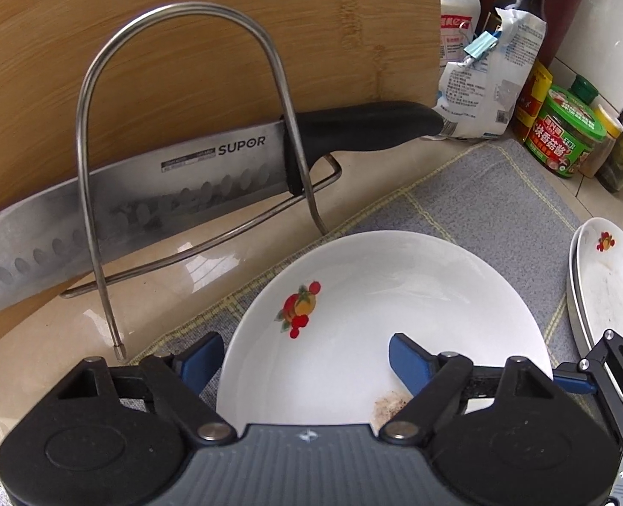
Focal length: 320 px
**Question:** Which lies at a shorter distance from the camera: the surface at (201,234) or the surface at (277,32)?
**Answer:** The surface at (277,32)

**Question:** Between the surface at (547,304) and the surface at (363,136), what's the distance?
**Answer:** 193 mm

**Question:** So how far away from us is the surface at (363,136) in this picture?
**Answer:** 160 mm

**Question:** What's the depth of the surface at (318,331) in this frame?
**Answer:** 165 mm

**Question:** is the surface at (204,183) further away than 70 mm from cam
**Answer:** Yes

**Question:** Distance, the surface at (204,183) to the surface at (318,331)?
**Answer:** 94 mm

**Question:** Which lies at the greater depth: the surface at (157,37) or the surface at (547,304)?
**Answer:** The surface at (547,304)

